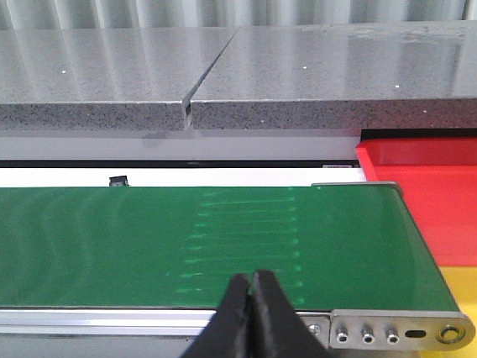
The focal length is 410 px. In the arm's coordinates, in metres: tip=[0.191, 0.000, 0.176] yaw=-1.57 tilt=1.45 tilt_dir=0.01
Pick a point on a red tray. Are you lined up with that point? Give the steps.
Red tray: pixel (454, 202)
Going straight down, the gripper lands: below the picture
Offset right in the picture ~ 0.212 m
Offset up in the picture ~ 0.321 m
Picture right, in the arm's axes = (cos(yaw), sin(yaw)) = (cos(-1.57), sin(-1.57)) = (0.001, -1.000)
Picture up, in the arm's axes = (-sin(yaw), cos(yaw)) = (1.000, 0.001)
Move = offset right * picture right + offset up * picture up = 0.212 * (0.001, -1.000) + 0.321 * (1.000, 0.001) = (0.321, -0.212) m
Goal = tip + move = (0.191, 0.000) + (0.321, -0.212) = (0.512, -0.212) m
Distance to move = sqrt(0.321**2 + (-0.212)**2) = 0.385 m
Lined up (within 0.02 m)? 0.385 >= 0.02, so no
